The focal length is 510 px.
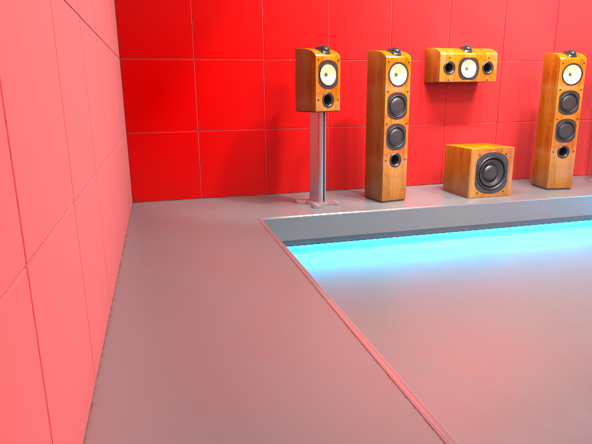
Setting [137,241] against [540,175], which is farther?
[540,175]

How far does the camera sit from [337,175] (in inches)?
161

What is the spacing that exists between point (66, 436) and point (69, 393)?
0.09 meters

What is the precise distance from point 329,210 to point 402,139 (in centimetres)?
75

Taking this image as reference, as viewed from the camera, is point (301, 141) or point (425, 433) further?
point (301, 141)

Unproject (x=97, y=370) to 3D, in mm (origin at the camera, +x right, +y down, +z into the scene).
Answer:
(-560, 421, 1451)

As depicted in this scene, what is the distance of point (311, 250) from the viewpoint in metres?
3.40

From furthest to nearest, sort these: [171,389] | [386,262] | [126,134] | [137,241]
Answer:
[126,134] > [386,262] > [137,241] > [171,389]

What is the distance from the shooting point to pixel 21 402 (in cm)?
71

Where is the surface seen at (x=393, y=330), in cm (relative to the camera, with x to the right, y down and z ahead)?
(42, 47, 223)

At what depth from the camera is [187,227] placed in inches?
119

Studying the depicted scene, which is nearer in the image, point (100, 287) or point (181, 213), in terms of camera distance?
point (100, 287)

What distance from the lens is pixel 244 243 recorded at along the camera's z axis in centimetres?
268

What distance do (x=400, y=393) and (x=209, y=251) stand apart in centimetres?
144

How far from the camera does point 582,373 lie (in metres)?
1.88

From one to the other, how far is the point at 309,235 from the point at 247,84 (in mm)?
1261

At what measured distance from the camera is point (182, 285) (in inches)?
82.3

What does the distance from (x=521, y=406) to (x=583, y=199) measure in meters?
2.64

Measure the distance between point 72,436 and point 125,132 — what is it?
282cm

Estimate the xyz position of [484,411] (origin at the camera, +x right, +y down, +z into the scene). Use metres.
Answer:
(0.61, 0.61, 1.66)

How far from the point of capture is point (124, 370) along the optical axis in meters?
1.45

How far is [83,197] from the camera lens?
1.42m

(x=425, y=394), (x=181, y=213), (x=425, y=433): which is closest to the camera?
(x=425, y=433)
